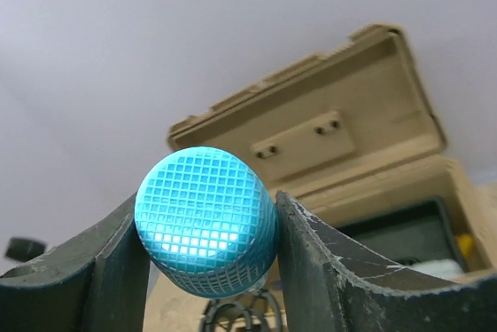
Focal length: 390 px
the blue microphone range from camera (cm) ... 10.8
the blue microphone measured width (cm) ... 3.8
